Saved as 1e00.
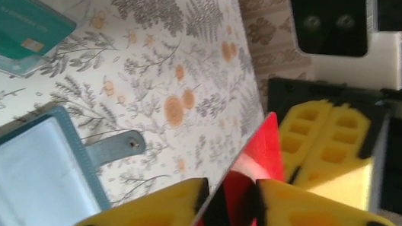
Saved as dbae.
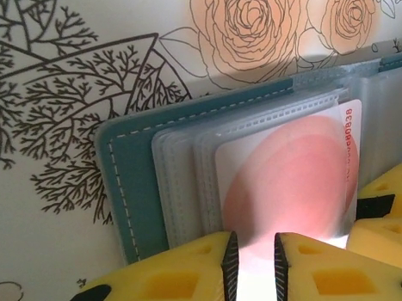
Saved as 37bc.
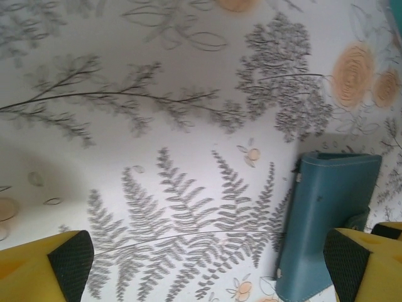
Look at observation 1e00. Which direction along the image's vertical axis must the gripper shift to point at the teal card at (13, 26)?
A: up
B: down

A

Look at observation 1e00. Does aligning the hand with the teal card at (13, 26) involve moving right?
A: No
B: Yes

A

